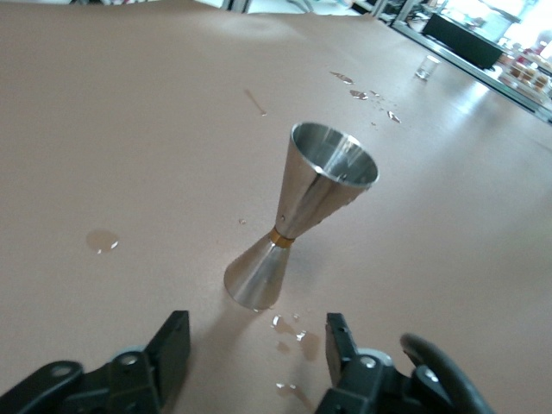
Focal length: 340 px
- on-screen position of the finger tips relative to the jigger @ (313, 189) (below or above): below
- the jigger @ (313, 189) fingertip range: 3.1 inches
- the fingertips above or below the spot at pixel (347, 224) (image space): below
